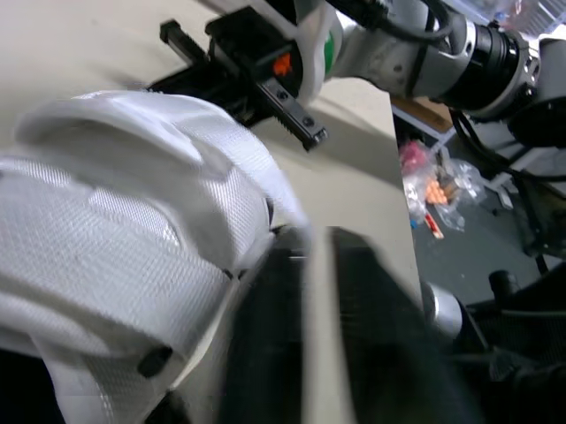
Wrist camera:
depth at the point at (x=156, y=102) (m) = 0.093
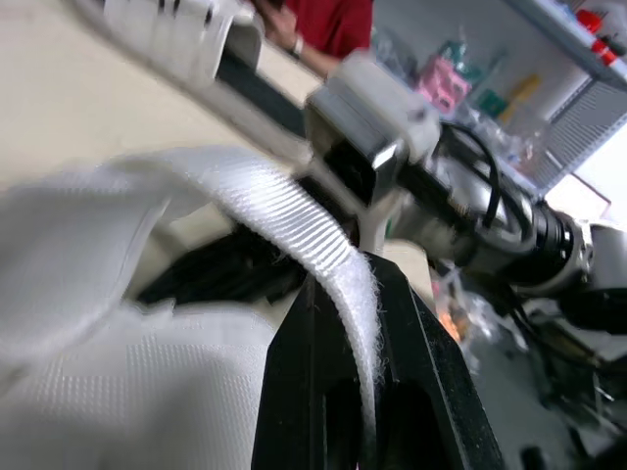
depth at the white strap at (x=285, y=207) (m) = 0.074
